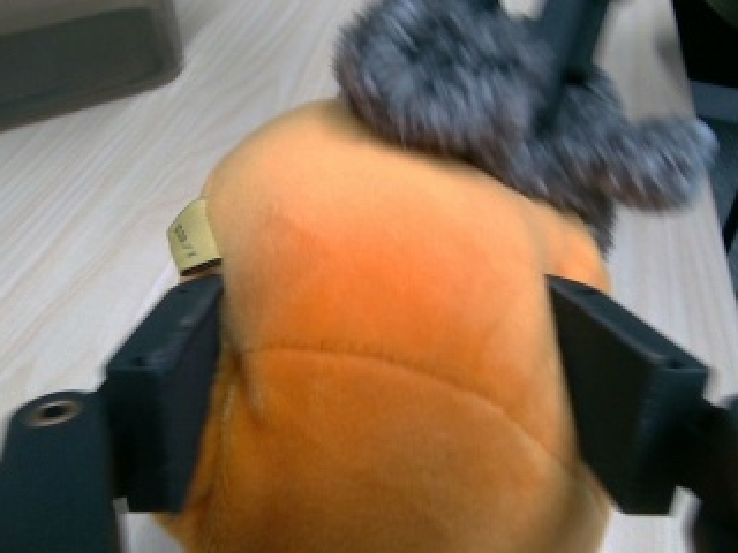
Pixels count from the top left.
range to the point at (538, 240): 4 inches
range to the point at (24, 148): 10 inches
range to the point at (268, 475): 3 inches
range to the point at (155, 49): 11 inches
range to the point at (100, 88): 11 inches
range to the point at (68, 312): 8 inches
